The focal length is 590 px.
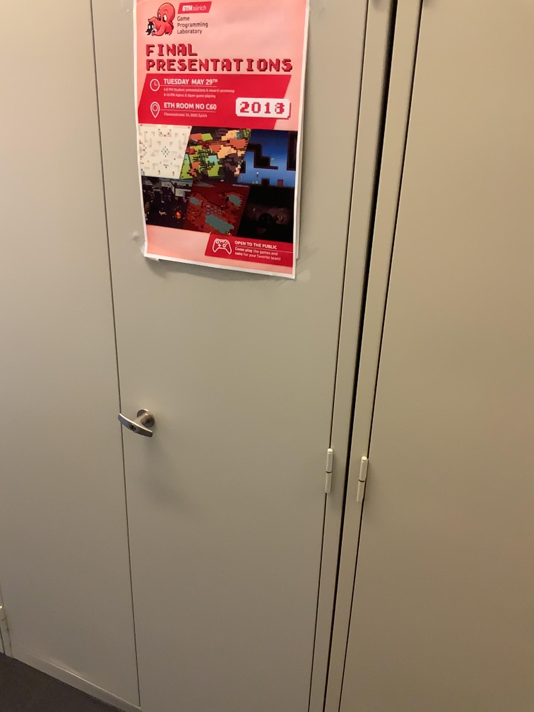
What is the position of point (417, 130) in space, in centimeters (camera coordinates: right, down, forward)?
(21, -30, 83)

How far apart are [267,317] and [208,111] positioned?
0.35 m

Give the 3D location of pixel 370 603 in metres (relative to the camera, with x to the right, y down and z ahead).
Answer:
(0.20, 0.49, 1.14)

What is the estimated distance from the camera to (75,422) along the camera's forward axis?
1.34 metres

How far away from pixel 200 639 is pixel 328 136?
45.3 inches

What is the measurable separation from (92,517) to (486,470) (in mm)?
928

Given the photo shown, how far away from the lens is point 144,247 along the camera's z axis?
109 centimetres

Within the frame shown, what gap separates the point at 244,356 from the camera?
42.5 inches

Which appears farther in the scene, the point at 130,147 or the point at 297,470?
the point at 297,470

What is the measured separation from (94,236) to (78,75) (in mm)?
282

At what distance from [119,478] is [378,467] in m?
0.61

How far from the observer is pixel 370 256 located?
3.01ft

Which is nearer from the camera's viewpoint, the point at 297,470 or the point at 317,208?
the point at 317,208

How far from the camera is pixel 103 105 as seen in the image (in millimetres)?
1031

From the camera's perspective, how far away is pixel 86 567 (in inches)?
58.9

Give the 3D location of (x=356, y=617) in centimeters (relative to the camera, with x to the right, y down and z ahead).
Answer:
(18, 53, 116)

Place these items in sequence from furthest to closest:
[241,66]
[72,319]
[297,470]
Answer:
1. [72,319]
2. [297,470]
3. [241,66]

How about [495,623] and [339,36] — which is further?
[495,623]

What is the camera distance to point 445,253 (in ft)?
2.84

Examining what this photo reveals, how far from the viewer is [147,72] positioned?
0.97 m

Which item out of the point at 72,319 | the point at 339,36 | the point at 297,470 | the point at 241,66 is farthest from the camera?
the point at 72,319

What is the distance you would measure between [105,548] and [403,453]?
2.68ft

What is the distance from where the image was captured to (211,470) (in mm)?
1205
